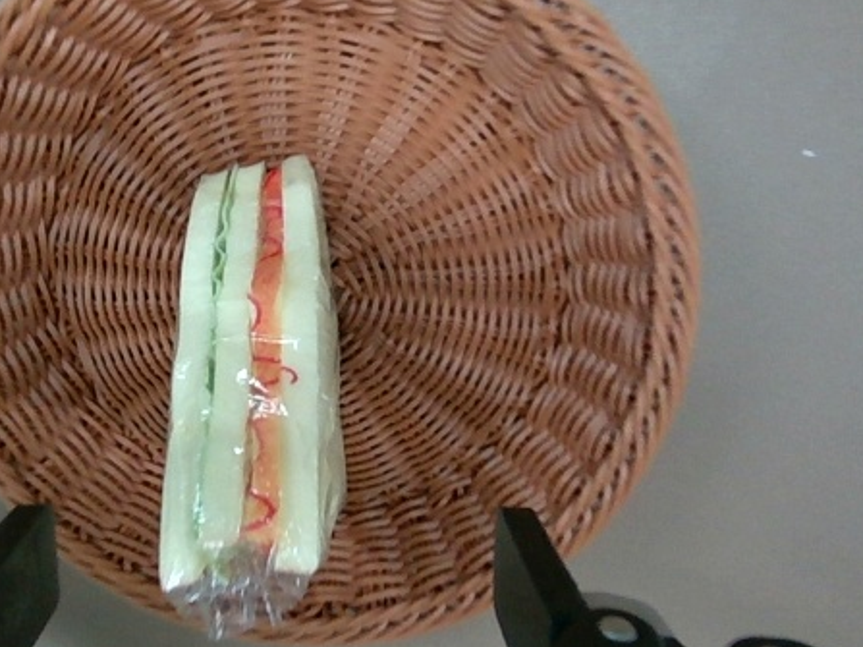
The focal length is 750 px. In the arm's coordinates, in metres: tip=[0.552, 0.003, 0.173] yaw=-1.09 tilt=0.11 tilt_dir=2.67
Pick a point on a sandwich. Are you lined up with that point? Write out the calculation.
Sandwich: at (255, 387)
Spot straight below the gripper: (322, 379)
Error right in the picture: about -0.021 m
Error up in the picture: about -0.001 m
Picture right, in the arm's axes = (cos(yaw), sin(yaw)) = (cos(-1.09), sin(-1.09)) = (0.462, -0.887)
Picture up, in the arm's axes = (-sin(yaw), cos(yaw)) = (0.887, 0.462)
Move = error right * picture right + error up * picture up = -0.021 * (0.462, -0.887) + (-0.001) * (0.887, 0.462) = (-0.011, 0.018) m
New position = tip + move = (0.552, 0.003) + (-0.011, 0.018) = (0.541, 0.021) m
Length of the move = sqrt((-0.011)^2 + 0.018^2) = 0.021 m
Lined up (within 0.02 m)? 0.021 >= 0.02, so no
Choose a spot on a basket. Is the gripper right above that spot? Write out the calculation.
Basket: at (487, 232)
Spot straight below the gripper: (322, 379)
Error right in the picture: about 0.060 m
Error up in the picture: about 0.037 m
Picture right, in the arm's axes = (cos(yaw), sin(yaw)) = (cos(-1.09), sin(-1.09)) = (0.462, -0.887)
Picture up, in the arm's axes = (-sin(yaw), cos(yaw)) = (0.887, 0.462)
Move = error right * picture right + error up * picture up = 0.060 * (0.462, -0.887) + 0.037 * (0.887, 0.462) = (0.061, -0.036) m
New position = tip + move = (0.552, 0.003) + (0.061, -0.036) = (0.613, -0.033) m
Length of the move = sqrt(0.061^2 + (-0.036)^2) = 0.071 m
Lined up (within 0.02 m)? 0.071 >= 0.02, so no
